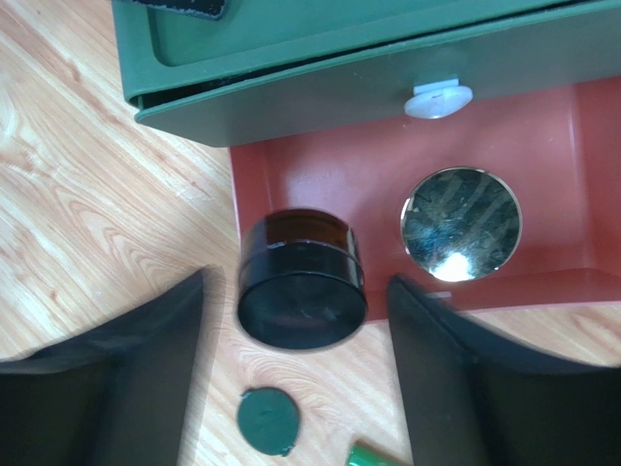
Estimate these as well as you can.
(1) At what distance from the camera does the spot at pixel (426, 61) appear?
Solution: around 11.8 cm
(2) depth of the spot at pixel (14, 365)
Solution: around 6.2 cm
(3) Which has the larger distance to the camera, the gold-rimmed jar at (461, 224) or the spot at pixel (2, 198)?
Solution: the spot at pixel (2, 198)
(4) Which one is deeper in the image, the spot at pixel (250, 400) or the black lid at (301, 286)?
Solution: the spot at pixel (250, 400)
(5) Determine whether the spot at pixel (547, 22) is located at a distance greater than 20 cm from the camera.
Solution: no
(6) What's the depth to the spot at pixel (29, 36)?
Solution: around 36.9 cm
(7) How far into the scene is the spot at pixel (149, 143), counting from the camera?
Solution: around 35.2 cm
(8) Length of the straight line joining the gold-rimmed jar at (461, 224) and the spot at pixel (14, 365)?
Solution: around 18.5 cm
